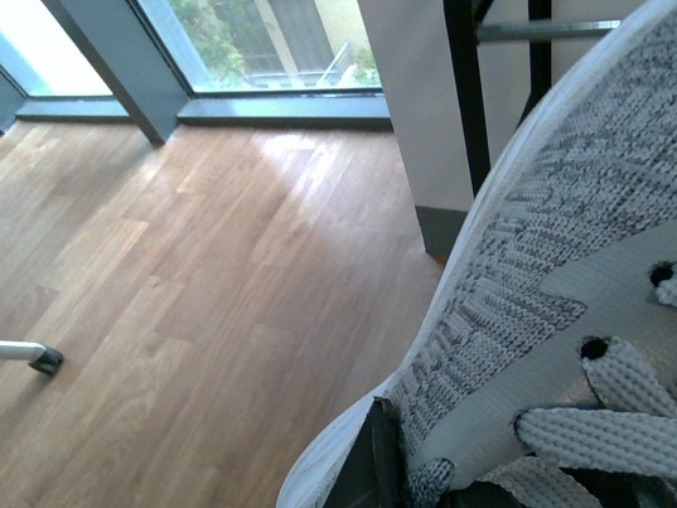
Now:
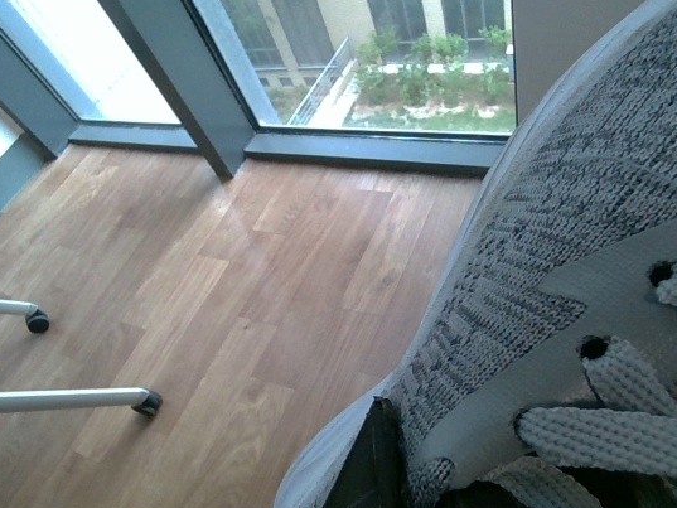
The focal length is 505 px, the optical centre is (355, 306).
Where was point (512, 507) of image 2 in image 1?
on the gripper
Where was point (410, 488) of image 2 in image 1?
on the gripper
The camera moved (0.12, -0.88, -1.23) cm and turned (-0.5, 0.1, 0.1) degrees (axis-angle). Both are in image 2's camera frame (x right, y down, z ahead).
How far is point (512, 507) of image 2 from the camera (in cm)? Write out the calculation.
Same point in image 1: it moves with the camera, so can't triangulate
Depth by eye ≈ 6.9 cm
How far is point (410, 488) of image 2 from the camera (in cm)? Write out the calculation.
Same point in image 1: it moves with the camera, so can't triangulate
Depth by eye ≈ 7.5 cm
